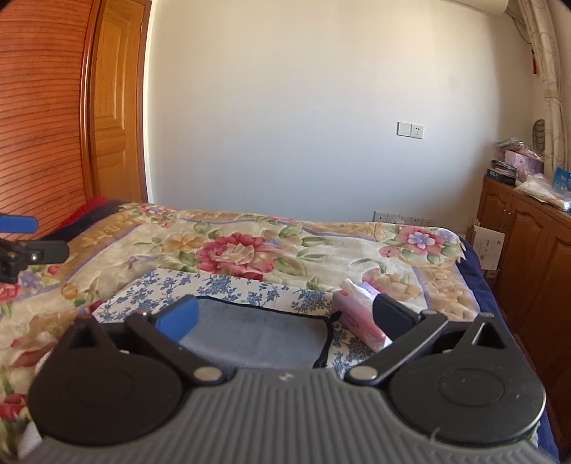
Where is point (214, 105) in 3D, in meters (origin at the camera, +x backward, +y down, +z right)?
(-1.629, -0.884, -0.499)

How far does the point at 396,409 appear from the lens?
1.68 inches

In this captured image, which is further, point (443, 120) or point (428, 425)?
point (443, 120)

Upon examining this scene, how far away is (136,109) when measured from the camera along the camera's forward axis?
1.62 metres

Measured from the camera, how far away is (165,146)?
1.82m

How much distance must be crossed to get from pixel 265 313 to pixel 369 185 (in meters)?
1.33

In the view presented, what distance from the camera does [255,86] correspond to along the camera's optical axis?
1528 millimetres

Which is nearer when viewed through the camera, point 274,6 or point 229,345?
point 229,345

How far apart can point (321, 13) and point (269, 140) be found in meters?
0.97

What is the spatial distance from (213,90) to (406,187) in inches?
57.08

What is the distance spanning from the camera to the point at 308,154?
5.364 feet

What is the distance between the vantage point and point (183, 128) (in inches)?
68.17

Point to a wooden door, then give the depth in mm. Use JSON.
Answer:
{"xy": [114, 107], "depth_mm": 1409}

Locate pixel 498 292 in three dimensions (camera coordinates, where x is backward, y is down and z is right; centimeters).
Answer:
(-112.0, 33.3, 120.0)

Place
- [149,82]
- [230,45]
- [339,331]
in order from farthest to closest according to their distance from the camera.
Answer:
[149,82], [230,45], [339,331]

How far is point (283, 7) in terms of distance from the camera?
1269 mm

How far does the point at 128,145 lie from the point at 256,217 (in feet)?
4.44

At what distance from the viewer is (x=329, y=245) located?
2.825ft
